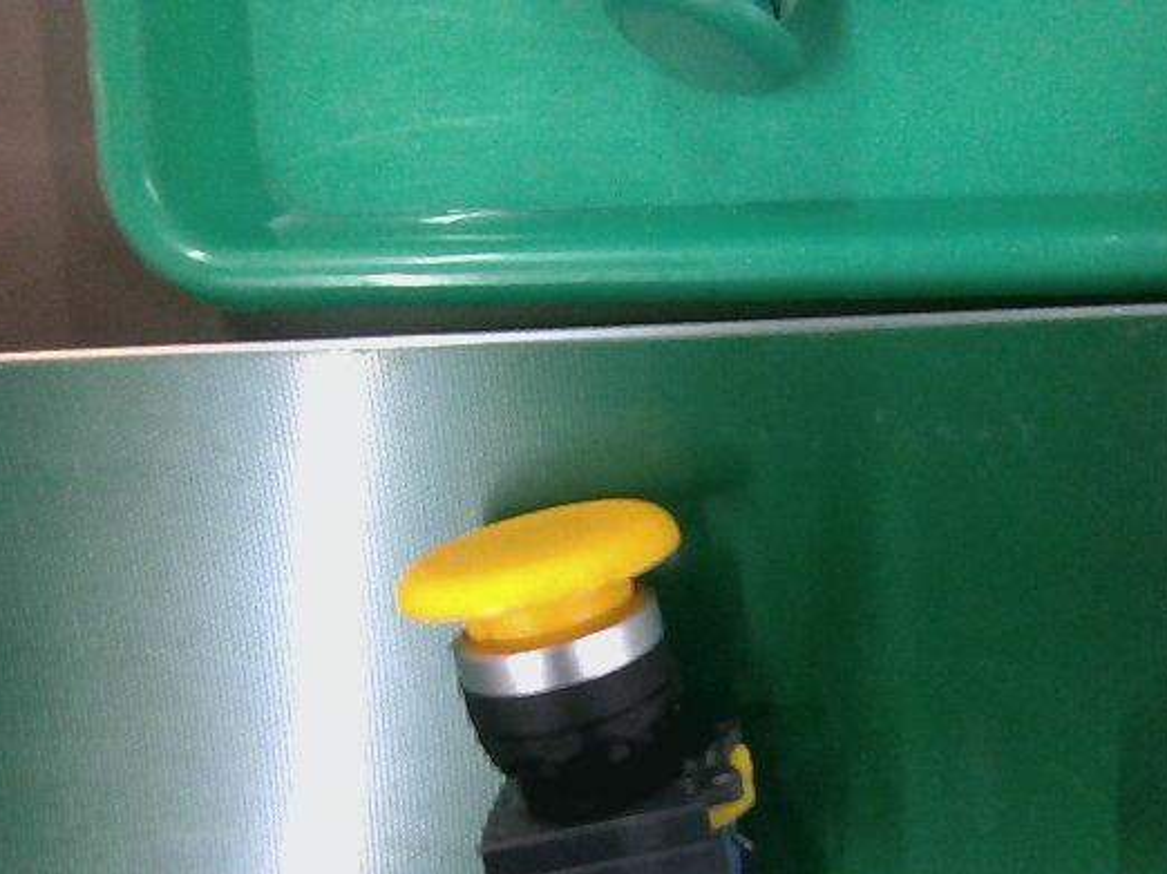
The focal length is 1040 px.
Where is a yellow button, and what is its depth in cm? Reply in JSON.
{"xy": [537, 580], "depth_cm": 12.9}
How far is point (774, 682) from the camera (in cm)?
15.8
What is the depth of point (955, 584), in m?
0.154
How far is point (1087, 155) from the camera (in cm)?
20.4
